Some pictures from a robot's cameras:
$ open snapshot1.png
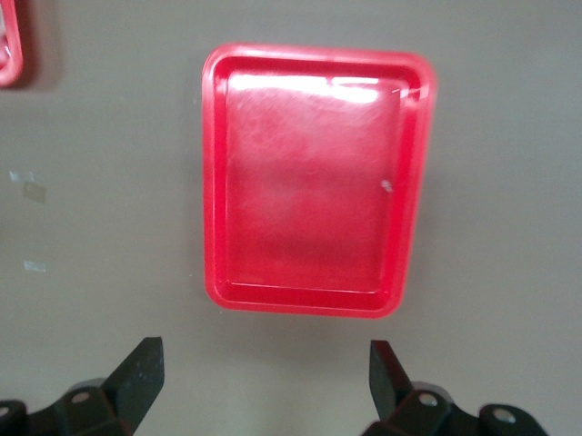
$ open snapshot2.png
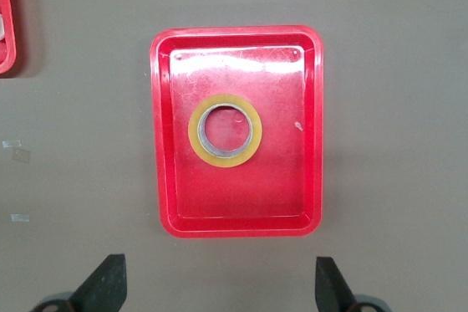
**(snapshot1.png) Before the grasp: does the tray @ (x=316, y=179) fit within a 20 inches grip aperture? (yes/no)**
yes

